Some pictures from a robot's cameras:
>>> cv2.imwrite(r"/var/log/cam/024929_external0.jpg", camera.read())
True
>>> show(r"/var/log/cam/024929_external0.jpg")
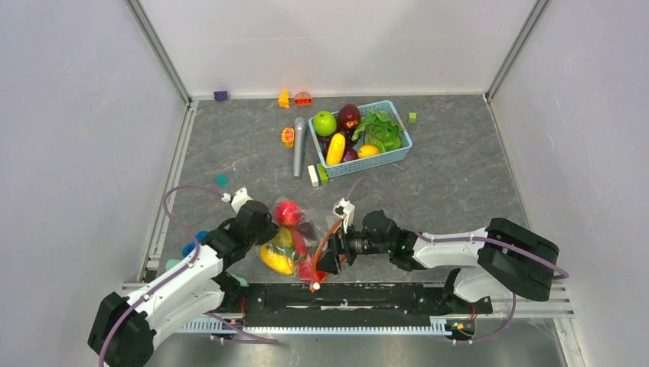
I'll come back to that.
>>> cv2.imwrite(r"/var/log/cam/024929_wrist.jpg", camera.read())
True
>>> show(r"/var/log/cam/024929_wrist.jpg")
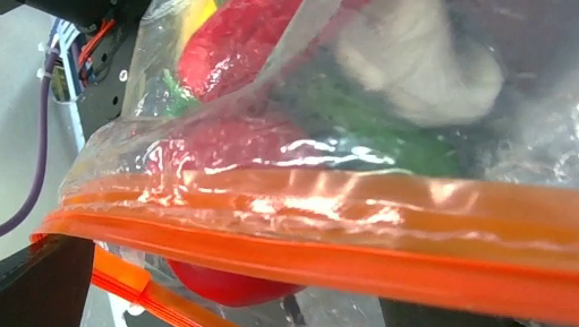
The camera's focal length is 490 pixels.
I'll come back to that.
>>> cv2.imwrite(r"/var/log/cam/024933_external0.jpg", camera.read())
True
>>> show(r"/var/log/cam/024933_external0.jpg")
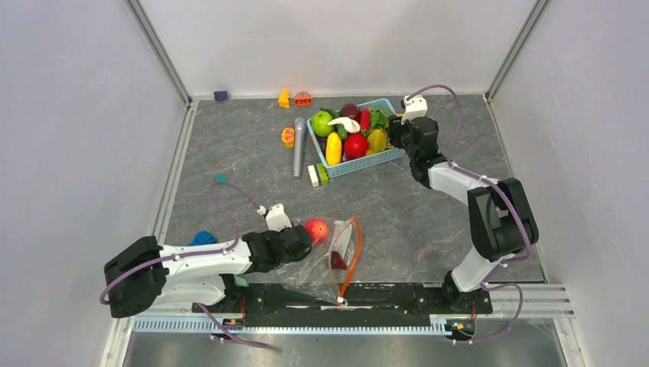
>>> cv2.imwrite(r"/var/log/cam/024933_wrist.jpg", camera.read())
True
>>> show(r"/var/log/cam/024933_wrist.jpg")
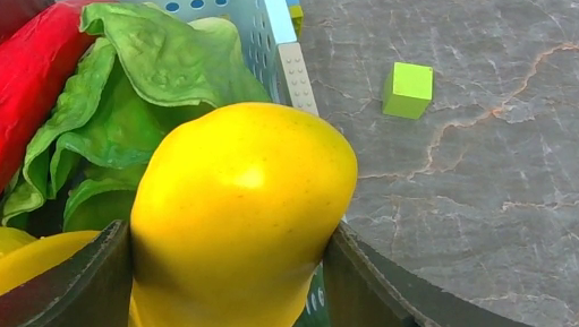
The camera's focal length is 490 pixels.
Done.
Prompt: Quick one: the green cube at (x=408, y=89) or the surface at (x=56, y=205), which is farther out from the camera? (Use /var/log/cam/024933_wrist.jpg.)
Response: the green cube at (x=408, y=89)

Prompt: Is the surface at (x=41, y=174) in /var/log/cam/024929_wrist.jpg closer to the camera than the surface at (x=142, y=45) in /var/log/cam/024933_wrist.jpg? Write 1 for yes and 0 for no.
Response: 0

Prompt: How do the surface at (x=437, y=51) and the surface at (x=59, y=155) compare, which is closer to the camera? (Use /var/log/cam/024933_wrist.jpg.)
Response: the surface at (x=59, y=155)

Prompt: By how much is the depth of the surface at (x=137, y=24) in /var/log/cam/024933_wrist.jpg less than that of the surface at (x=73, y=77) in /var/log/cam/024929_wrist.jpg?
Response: 21.2 cm

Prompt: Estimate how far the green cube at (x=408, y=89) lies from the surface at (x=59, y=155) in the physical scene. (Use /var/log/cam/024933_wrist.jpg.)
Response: 22.1 cm

